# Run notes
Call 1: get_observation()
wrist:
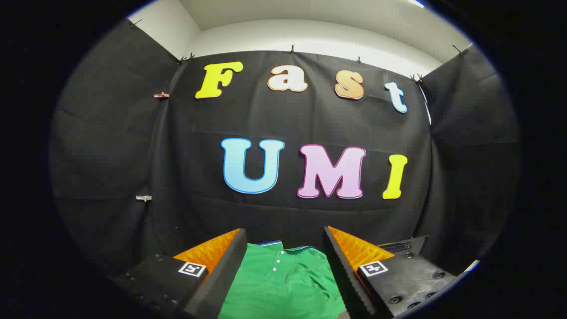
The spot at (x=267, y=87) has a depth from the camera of 34.5 in.
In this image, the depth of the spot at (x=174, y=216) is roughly 31.8 in.
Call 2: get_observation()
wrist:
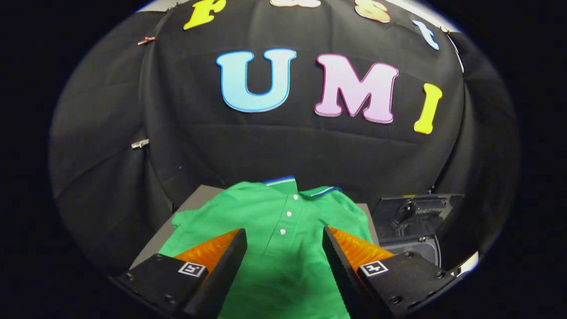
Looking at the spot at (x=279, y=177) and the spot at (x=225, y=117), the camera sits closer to the spot at (x=225, y=117).
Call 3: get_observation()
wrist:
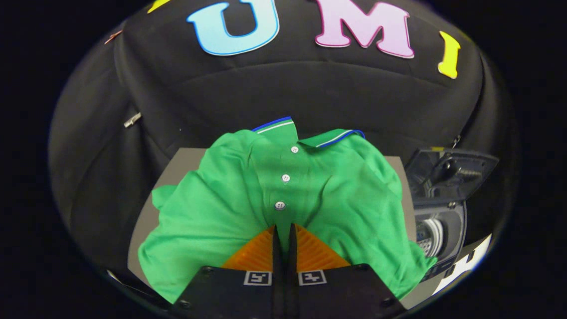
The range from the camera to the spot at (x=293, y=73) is 19.7 in.
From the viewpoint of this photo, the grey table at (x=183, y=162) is 10.1 in away.
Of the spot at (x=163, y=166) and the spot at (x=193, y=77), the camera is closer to the spot at (x=193, y=77).
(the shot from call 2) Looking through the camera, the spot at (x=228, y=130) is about 28.0 in away.
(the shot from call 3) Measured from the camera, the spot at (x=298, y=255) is 3.5 in away.
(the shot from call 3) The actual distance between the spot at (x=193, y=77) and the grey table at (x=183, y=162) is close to 19.8 in.
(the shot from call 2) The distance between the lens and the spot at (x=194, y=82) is 23.5 in.
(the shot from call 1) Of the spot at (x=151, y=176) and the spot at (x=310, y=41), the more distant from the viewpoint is the spot at (x=310, y=41).
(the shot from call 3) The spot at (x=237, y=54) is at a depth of 17.3 in.
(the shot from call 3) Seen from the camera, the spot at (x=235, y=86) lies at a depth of 21.8 in.
